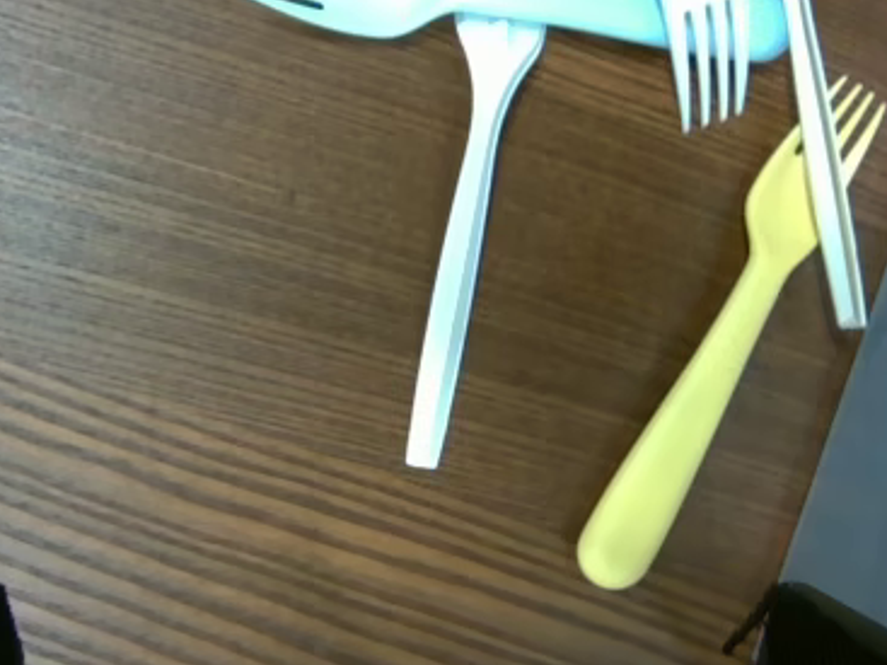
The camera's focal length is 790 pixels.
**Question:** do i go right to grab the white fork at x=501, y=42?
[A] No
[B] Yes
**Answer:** [B]

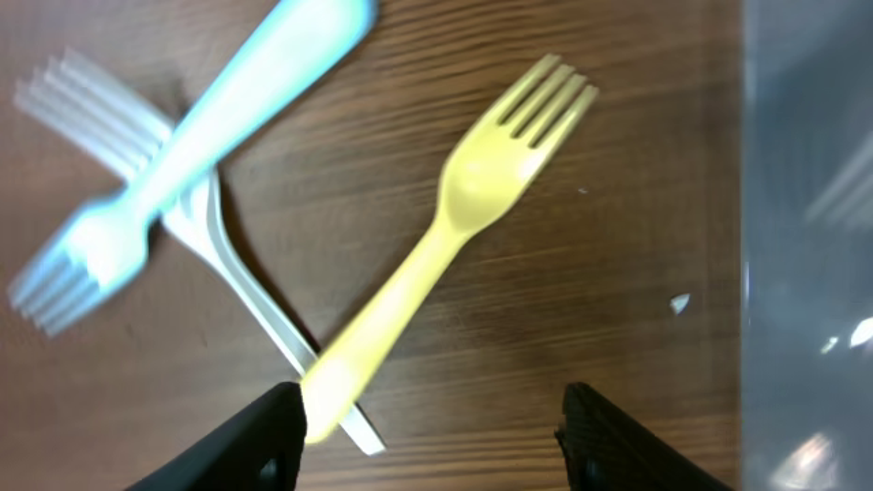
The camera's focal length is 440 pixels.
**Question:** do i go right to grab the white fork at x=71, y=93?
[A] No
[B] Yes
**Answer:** [A]

